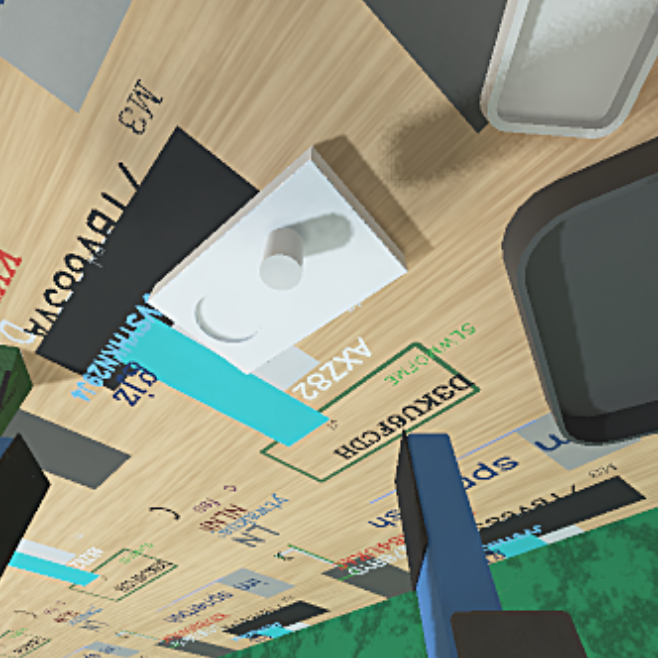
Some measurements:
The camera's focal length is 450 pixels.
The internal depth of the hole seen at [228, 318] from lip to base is 0.3 centimeters.
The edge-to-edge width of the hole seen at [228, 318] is 3.5 centimeters.
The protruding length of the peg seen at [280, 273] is 2.3 centimeters.
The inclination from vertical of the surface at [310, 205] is 90 degrees.
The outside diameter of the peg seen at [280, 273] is 1.8 centimeters.
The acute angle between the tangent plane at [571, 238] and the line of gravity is 90 degrees.
